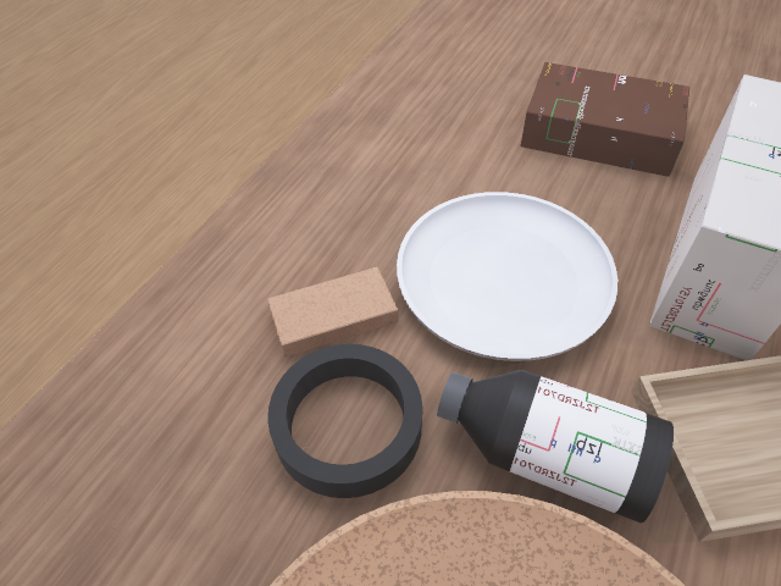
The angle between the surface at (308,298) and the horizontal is 0 degrees.
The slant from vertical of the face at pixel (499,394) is 55 degrees.
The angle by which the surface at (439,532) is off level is 40 degrees.
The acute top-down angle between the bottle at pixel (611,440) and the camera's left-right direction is 24 degrees.
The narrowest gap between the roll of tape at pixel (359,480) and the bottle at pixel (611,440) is 0.01 m.
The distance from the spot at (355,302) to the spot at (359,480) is 0.14 m.
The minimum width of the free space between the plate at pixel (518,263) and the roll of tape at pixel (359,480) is 0.04 m.
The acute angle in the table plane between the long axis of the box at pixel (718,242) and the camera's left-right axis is 63 degrees.
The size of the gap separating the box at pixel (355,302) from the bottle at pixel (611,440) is 0.08 m.
